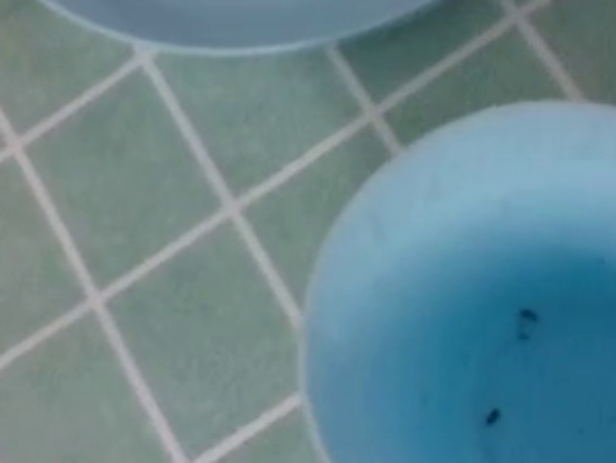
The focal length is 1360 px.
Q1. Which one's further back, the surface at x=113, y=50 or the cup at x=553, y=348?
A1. the surface at x=113, y=50

